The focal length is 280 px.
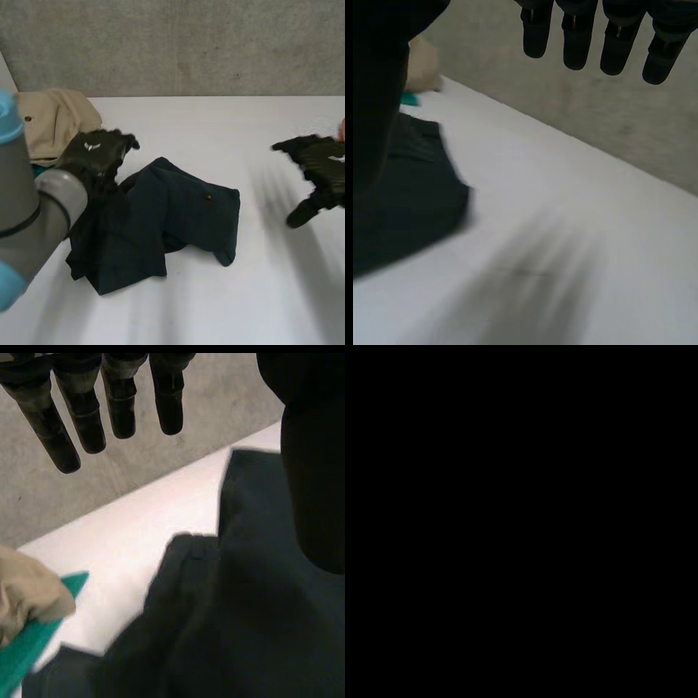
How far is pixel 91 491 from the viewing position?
2.283 ft

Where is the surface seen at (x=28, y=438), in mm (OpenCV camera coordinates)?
(-307, -186, 605)

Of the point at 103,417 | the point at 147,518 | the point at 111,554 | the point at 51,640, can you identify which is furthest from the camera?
the point at 103,417

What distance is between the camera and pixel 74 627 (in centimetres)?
33.1

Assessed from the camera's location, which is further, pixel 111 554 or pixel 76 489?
pixel 76 489

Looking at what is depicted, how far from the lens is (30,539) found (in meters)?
0.662

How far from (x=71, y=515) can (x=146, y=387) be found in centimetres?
36.1

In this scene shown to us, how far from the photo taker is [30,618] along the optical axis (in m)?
0.344

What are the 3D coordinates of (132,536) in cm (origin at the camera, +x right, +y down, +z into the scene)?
(-7.1, 2.0, 49.8)

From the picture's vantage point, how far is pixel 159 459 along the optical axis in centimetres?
75.1

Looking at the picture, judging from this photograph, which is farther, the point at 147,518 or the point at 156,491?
the point at 156,491

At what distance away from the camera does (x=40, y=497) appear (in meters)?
0.646

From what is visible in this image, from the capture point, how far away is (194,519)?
476 mm

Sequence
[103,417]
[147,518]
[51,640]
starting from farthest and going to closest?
[103,417], [147,518], [51,640]

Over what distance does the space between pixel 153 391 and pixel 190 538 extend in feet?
1.597

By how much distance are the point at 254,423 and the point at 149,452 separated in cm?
35.6

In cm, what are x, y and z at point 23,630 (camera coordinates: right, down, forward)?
(-18.3, 12.9, 34.4)

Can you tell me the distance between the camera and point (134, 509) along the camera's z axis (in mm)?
617

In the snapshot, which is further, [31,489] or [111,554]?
[31,489]

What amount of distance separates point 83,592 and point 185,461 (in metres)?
0.505

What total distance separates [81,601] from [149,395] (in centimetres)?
53.2

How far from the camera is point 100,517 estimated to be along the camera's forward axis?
645mm

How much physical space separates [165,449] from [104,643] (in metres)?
0.564
